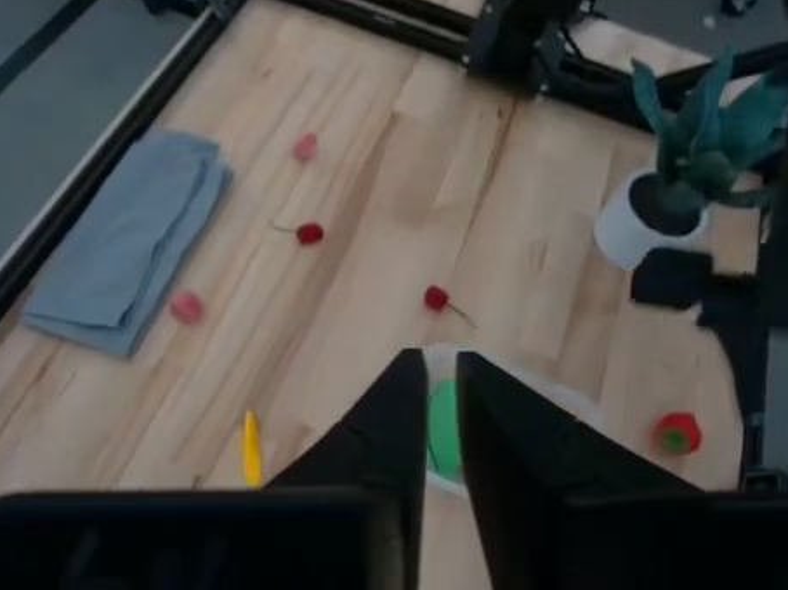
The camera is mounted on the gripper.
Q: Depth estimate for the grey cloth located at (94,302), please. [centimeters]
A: 53.6 centimeters
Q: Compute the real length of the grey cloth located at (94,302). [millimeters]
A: 249 millimeters
